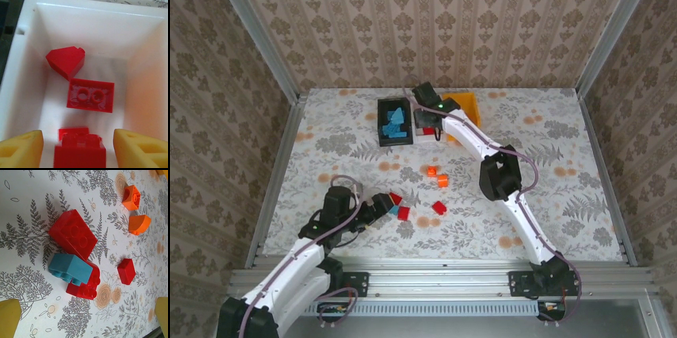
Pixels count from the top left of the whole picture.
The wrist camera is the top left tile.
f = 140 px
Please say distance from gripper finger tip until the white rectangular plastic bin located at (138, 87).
I estimate 0.081 meters.
